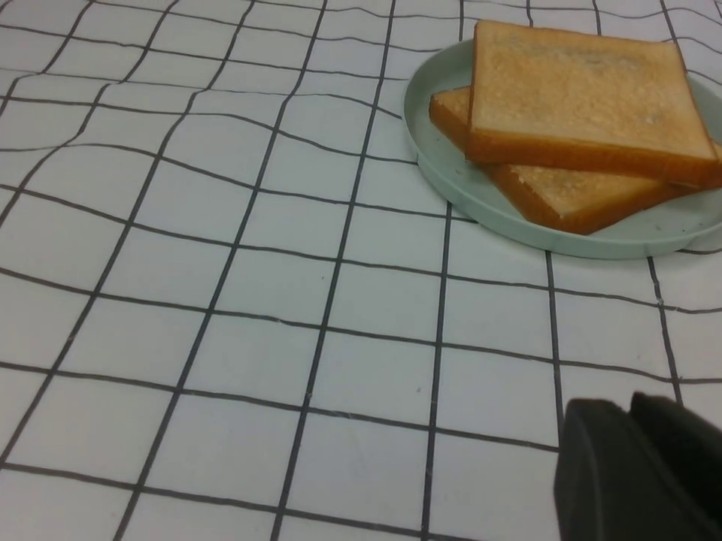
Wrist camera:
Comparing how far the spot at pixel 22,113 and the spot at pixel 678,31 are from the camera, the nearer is the spot at pixel 22,113.
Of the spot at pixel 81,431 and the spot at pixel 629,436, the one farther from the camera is the spot at pixel 81,431.
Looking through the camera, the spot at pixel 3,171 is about 33 cm away.
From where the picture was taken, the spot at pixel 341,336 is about 28 cm away.
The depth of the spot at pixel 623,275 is 32 cm.
